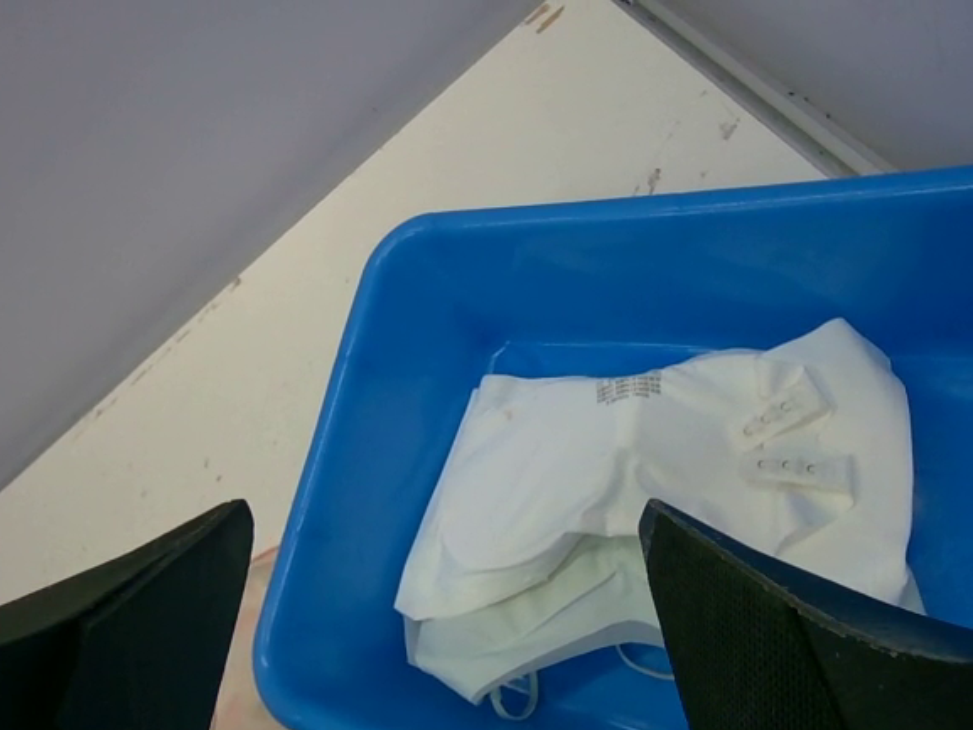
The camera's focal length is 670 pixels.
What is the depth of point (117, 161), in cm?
60.3
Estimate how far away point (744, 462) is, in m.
0.351
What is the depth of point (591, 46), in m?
0.563
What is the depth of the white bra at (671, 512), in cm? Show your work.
Actual size ≈ 28.6 cm
Edge pixels: (407, 555), (913, 473)
Apparent size = sqrt((913 - 407)^2 + (555 - 473)^2) = 513 px
Depth = focal length * actual size / apparent size = 670 * 28.6 / 513 = 37.4 cm
